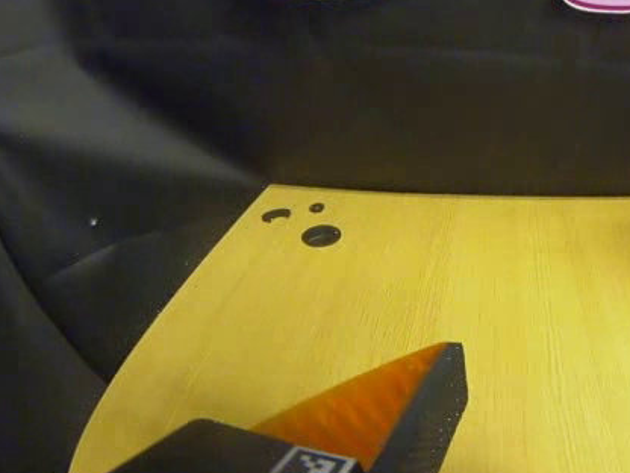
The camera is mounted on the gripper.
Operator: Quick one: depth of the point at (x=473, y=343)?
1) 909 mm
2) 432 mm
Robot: 2) 432 mm
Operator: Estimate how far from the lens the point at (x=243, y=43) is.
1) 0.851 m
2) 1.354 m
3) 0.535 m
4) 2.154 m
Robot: 3) 0.535 m
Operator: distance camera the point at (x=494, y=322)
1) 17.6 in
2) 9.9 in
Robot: 1) 17.6 in
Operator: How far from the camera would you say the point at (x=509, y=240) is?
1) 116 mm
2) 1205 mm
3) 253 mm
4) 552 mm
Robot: 4) 552 mm
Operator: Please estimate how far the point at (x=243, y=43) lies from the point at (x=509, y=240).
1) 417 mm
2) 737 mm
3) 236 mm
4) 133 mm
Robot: 1) 417 mm
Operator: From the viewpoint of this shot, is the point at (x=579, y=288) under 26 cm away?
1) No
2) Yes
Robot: 1) No
